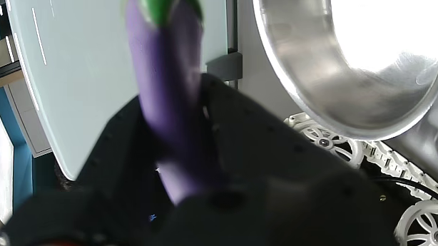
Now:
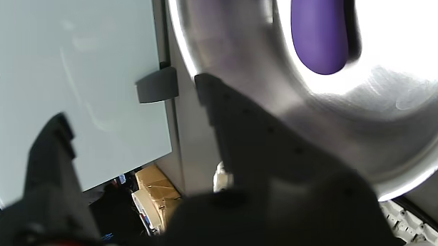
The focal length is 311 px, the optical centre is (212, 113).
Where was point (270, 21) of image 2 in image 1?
[325, 13]
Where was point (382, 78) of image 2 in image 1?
[406, 60]
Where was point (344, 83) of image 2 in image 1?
[378, 64]
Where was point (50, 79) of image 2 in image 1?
[131, 51]
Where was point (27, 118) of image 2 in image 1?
[105, 83]
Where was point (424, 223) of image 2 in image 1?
out of view
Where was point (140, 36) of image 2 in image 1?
[213, 23]
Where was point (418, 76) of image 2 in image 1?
[431, 59]
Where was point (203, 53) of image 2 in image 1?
[276, 32]
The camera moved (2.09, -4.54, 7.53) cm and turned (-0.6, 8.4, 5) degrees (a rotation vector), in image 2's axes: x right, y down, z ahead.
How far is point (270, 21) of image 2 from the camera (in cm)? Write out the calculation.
Same point in image 1: (325, 13)
Lens distortion: too large to triangulate
Depth by eye ≈ 25.9 cm
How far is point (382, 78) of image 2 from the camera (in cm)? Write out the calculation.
Same point in image 1: (406, 60)
Lens distortion: too large to triangulate
Depth by eye ≈ 20.9 cm
